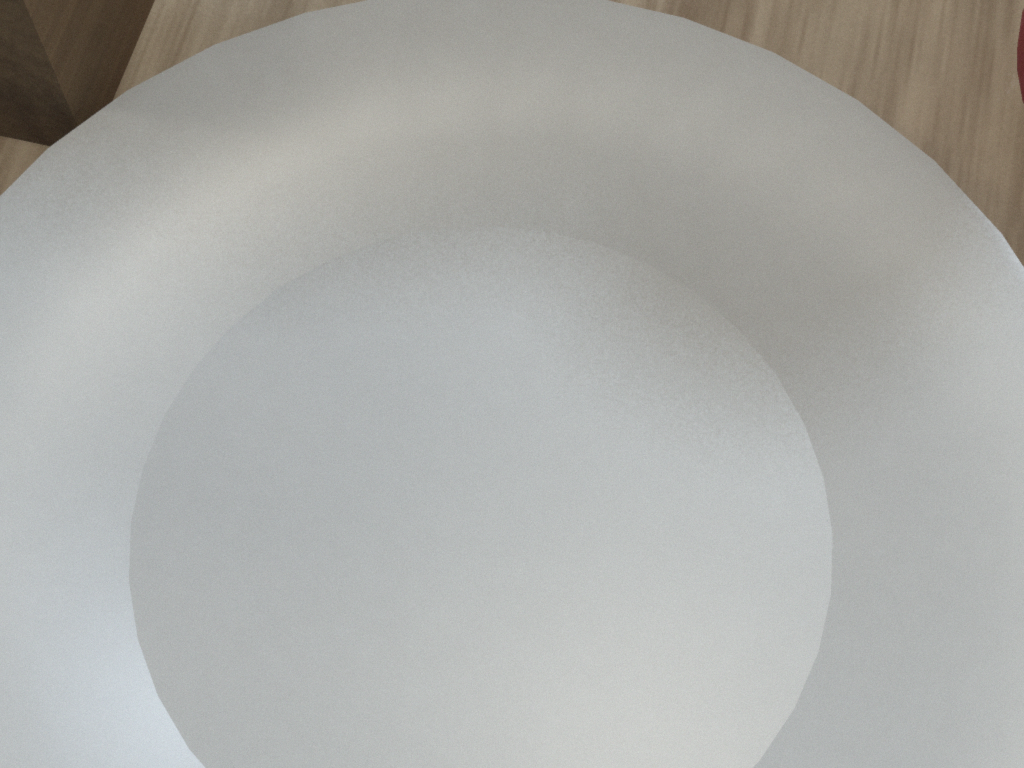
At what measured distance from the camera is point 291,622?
11.42 inches

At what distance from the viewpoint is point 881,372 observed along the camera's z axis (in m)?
0.304

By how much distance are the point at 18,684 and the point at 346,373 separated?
0.081m

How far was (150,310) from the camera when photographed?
311mm

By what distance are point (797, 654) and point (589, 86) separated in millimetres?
118

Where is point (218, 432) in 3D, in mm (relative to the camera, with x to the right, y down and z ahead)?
(-54, 9, 306)

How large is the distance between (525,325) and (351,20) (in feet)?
0.235

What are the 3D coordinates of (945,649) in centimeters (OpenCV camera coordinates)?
(7.3, 4.5, 28.0)

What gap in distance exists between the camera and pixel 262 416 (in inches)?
12.08

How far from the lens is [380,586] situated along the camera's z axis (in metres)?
0.293

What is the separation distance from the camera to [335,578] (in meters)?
0.293

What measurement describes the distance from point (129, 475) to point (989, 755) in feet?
0.515

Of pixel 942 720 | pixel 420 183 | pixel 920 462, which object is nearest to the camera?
pixel 942 720

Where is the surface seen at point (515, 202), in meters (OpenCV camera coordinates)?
(0.001, -0.036, 0.324)

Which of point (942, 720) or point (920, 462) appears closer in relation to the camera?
point (942, 720)

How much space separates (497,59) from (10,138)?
0.101 metres

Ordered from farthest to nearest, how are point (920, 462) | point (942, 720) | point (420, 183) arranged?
point (420, 183), point (920, 462), point (942, 720)

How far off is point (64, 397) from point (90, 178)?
0.143 feet

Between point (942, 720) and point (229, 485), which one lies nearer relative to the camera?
point (942, 720)

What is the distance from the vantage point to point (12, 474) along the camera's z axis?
0.295 metres

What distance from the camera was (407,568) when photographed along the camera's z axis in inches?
11.58

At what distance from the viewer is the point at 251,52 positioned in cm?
32.6
